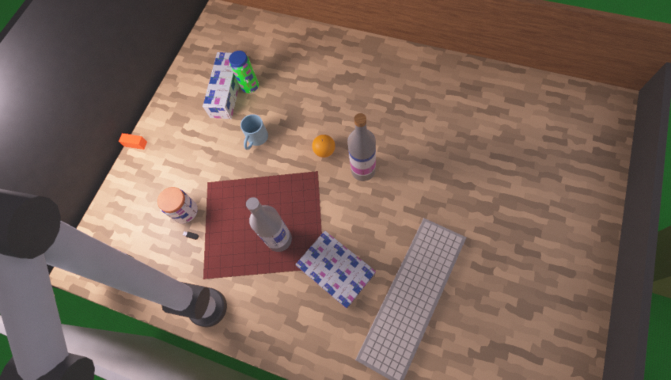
Of the two, the block at column 133, row 141 and the bottle at column 268, row 226, the one nearest the camera is the bottle.
The camera sees the jar at column 177, row 205 at a depth of 124 centimetres.
The actual distance between the spot at pixel column 462, row 243 and the bottle at column 268, row 226 is close to 54 centimetres.
Measured from the camera, the closer of the spot at pixel column 188, row 17 and the spot at pixel column 462, row 243 is the spot at pixel column 462, row 243.
